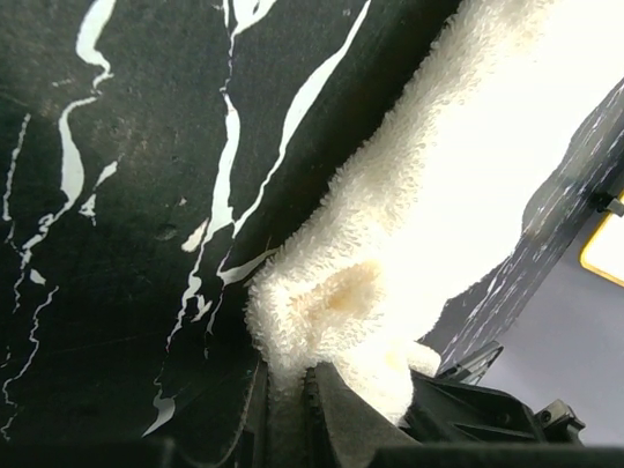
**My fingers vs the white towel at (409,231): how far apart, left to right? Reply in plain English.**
Just about 3.0 cm to the right.

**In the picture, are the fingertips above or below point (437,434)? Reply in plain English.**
The fingertips appear above point (437,434) in the picture.

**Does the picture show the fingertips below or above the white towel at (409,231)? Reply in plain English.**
The fingertips appear below the white towel at (409,231) in the picture.

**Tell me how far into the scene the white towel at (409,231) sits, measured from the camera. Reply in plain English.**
Roughly 12.2 cm from the viewpoint.

